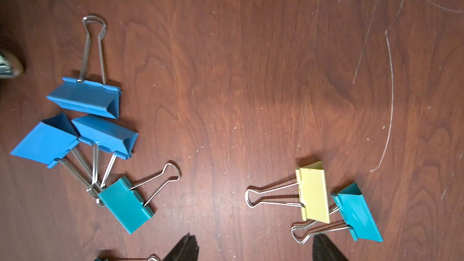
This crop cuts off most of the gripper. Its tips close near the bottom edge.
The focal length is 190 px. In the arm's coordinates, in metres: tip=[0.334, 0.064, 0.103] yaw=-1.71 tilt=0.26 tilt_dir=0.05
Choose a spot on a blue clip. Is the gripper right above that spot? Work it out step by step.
Blue clip: pixel (52, 139)
Going straight down, the gripper lands at: (262, 173)
Error right in the picture ≈ -0.205 m
Error up in the picture ≈ 0.032 m
Picture right, in the arm's axes = (cos(yaw), sin(yaw)) = (cos(-1.71), sin(-1.71)) = (-0.139, -0.990)
Picture up, in the arm's axes = (-sin(yaw), cos(yaw)) = (0.990, -0.139)
Move = error right × picture right + error up × picture up = -0.205 × (-0.139, -0.990) + 0.032 × (0.990, -0.139) = (0.060, 0.199) m
Goal = tip + move = (0.334, 0.064) + (0.060, 0.199) = (0.394, 0.263) m
Length of the move = √(0.060² + 0.199²) = 0.208 m
Lined up (within 0.02 m)? 0.208 ≥ 0.02, so no
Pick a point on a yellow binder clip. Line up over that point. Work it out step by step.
Yellow binder clip: pixel (311, 184)
Going straight down, the gripper lands at: (262, 173)
Error right in the picture ≈ 0.047 m
Error up in the picture ≈ -0.004 m
Picture right, in the arm's axes = (cos(yaw), sin(yaw)) = (cos(-1.71), sin(-1.71)) = (-0.139, -0.990)
Picture up, in the arm's axes = (-sin(yaw), cos(yaw)) = (0.990, -0.139)
Move = error right × picture right + error up × picture up = 0.047 × (-0.139, -0.990) + (-0.004) × (0.990, -0.139) = (-0.010, -0.046) m
Goal = tip + move = (0.334, 0.064) + (-0.010, -0.046) = (0.324, 0.018) m
Length of the move = √((-0.010)² + (-0.046)²) = 0.047 m
Already lined up (within 0.02 m)? 0.047 ≥ 0.02, so no
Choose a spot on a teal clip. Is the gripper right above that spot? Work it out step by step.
Teal clip: pixel (133, 212)
Going straight down, the gripper lands at: (262, 173)
Error right in the picture ≈ -0.136 m
Error up in the picture ≈ -0.040 m
Picture right, in the arm's axes = (cos(yaw), sin(yaw)) = (cos(-1.71), sin(-1.71)) = (-0.139, -0.990)
Picture up, in the arm's axes = (-sin(yaw), cos(yaw)) = (0.990, -0.139)
Move = error right × picture right + error up × picture up = -0.136 × (-0.139, -0.990) + (-0.040) × (0.990, -0.139) = (-0.021, 0.140) m
Goal = tip + move = (0.334, 0.064) + (-0.021, 0.140) = (0.313, 0.204) m
Length of the move = √((-0.021)² + 0.140²) = 0.142 m
Lined up (within 0.02 m)? 0.142 ≥ 0.02, so no
